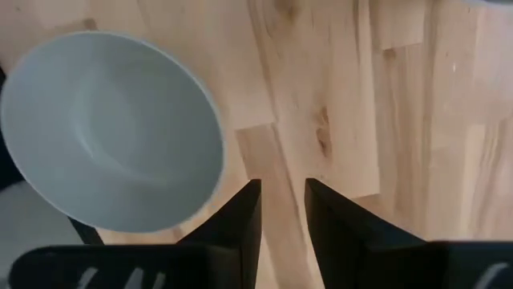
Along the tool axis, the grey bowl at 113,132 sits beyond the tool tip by 14 cm.
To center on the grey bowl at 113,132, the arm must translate left.
